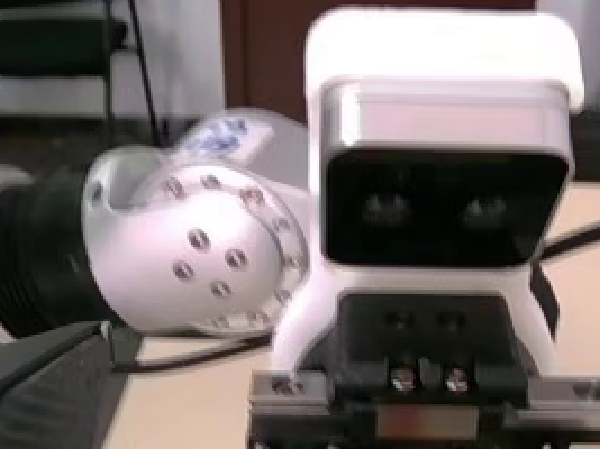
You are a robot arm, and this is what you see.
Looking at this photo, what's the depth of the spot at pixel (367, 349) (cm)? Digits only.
16.9

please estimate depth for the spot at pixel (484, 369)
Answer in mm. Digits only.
163

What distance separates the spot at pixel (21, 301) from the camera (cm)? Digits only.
28.1

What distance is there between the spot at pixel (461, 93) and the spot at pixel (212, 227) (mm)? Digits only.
121

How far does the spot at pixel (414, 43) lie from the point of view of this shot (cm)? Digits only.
15.6

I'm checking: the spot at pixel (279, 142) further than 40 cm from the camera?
No

